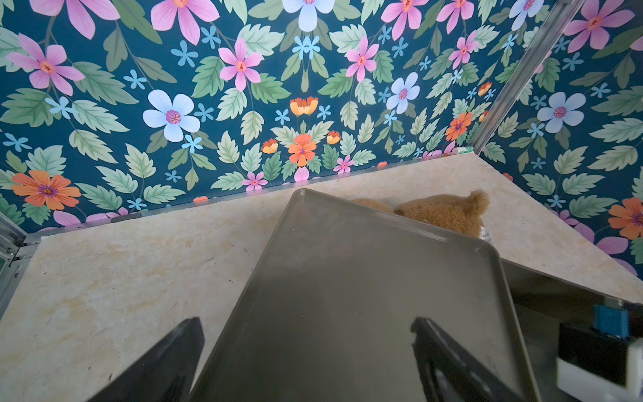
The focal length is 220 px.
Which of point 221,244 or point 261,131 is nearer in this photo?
point 221,244

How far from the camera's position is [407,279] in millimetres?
177

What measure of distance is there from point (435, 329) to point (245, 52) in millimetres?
443

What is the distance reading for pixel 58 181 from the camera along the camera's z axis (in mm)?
410

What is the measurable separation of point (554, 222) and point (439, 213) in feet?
1.45

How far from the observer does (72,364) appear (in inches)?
12.03

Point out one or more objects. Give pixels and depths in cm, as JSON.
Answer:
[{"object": "small cabinet", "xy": [347, 278], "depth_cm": 17.2}, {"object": "brown plush toy", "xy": [448, 212], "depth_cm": 35.4}]

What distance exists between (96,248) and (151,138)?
0.721ft

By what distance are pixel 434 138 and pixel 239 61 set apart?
579 mm

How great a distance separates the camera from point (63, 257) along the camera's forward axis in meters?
0.41

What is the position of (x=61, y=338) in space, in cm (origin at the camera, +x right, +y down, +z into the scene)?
(-36.3, 18.5, 32.4)

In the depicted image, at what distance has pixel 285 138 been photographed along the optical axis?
516 mm

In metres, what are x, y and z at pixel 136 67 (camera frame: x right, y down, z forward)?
(-0.270, -0.196, 0.347)

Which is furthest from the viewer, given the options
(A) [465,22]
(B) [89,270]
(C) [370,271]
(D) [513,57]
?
(D) [513,57]

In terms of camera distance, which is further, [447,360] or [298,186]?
[298,186]

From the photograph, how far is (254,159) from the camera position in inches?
20.59

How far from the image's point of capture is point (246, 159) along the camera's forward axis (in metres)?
0.52

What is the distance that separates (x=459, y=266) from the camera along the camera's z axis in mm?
192
